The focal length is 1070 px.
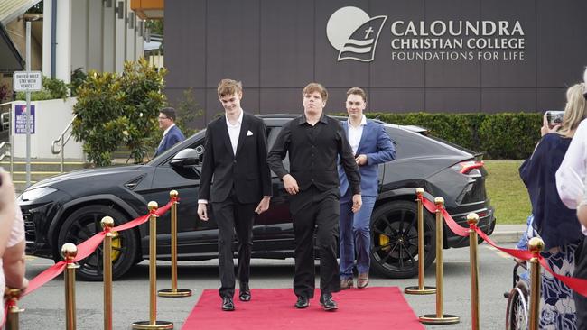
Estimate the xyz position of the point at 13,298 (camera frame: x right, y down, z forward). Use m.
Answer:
(-1.09, 0.52, 4.19)

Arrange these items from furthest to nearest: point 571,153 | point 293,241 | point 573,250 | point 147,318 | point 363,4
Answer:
point 363,4 > point 293,241 > point 147,318 > point 573,250 > point 571,153

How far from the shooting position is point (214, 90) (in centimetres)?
2902

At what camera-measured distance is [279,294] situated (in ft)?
33.9

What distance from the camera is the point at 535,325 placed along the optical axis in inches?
219

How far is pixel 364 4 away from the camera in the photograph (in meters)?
29.3

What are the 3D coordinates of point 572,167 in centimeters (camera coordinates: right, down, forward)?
(126, 1, 486)

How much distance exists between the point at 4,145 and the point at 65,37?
6.74 m

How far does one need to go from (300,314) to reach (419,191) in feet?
6.58

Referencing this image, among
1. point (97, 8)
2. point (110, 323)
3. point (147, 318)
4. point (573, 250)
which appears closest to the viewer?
point (573, 250)

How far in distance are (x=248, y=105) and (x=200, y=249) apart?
18.1 metres

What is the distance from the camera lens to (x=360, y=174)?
1072 centimetres

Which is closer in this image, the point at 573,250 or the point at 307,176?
the point at 573,250

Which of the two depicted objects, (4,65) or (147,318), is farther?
(4,65)

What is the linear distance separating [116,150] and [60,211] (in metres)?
13.6

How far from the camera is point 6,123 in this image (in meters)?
32.6

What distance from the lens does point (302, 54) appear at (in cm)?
2923

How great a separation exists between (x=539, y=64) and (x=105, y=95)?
487 inches

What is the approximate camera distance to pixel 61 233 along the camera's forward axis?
11.3 metres

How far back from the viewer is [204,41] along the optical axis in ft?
95.8

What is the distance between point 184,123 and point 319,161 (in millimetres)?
17744

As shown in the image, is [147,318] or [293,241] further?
[293,241]

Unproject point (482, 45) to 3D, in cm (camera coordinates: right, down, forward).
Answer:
(516, -326, 2928)
